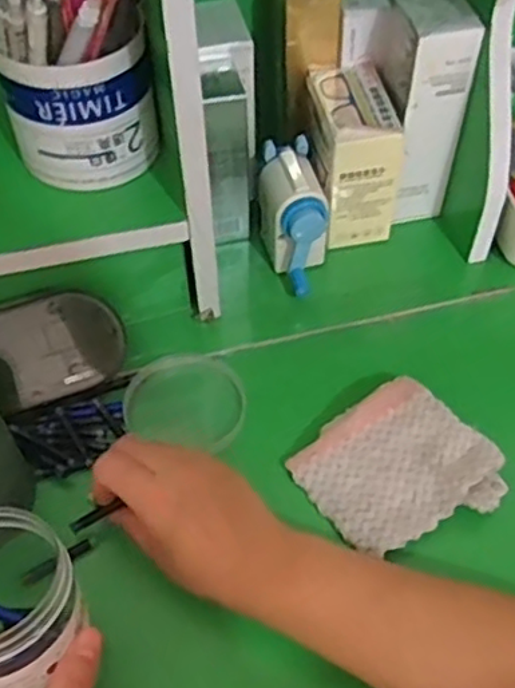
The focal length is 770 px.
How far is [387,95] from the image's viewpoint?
58.7 centimetres

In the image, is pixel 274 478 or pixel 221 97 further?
pixel 221 97

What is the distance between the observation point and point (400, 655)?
1.267ft

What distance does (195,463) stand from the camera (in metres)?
0.455

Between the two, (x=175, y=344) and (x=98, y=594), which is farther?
(x=175, y=344)

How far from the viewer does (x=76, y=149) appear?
50.7 centimetres

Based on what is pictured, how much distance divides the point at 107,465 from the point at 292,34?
342 millimetres

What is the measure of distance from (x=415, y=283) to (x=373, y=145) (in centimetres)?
12.8

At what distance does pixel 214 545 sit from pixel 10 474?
0.145m

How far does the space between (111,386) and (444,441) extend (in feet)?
0.767

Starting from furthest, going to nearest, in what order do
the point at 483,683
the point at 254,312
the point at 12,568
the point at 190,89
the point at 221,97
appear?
the point at 254,312
the point at 221,97
the point at 12,568
the point at 190,89
the point at 483,683

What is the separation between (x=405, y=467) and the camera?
495mm

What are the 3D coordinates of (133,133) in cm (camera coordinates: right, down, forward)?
(-8.0, -13.4, 52.0)

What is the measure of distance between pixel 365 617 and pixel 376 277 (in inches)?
12.58

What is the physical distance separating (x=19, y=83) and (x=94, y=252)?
0.353 ft

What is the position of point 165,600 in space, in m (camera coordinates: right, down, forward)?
(-0.060, 0.168, 0.486)

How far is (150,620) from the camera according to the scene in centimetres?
48.0

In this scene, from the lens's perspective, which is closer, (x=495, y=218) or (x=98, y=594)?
(x=98, y=594)

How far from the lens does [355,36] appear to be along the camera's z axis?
0.589 m

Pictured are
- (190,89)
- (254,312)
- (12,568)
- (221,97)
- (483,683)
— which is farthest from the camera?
(254,312)

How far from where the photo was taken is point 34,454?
1.671 feet

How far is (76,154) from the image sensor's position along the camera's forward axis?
1.668 feet

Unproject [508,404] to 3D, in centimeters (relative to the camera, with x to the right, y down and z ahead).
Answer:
(24.4, 6.1, 73.6)
